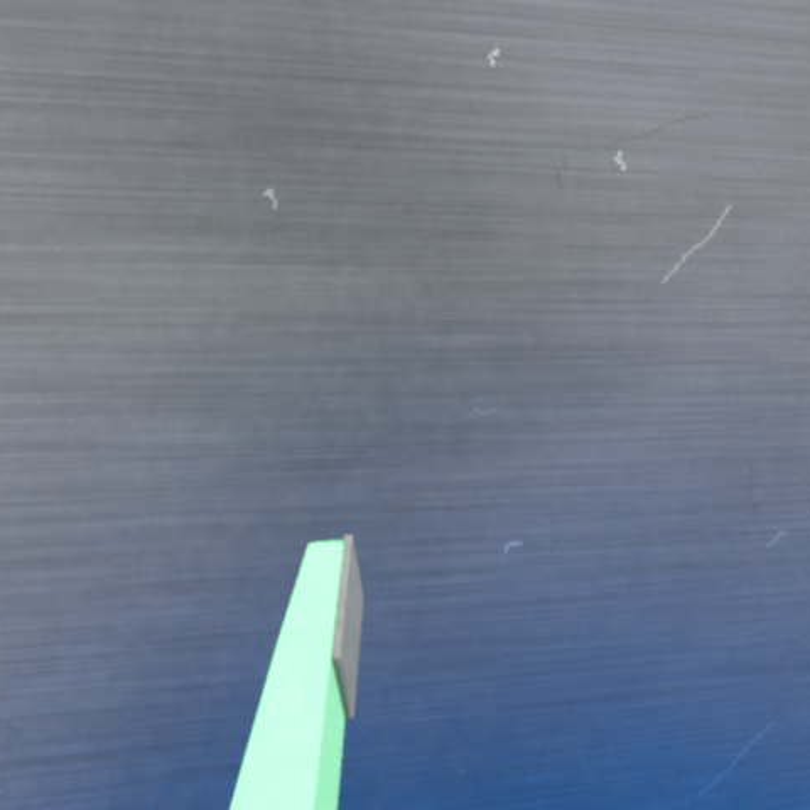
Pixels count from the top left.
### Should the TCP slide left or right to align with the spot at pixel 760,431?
Relative to my fingers, the spot at pixel 760,431 is on my right.

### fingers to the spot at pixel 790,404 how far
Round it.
Distance from the fingertips to the spot at pixel 790,404: 7 cm.

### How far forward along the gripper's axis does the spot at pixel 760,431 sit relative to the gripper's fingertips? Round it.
The forward distance from the fingertips along the gripper's pointing direction to the spot at pixel 760,431 is 5 cm.

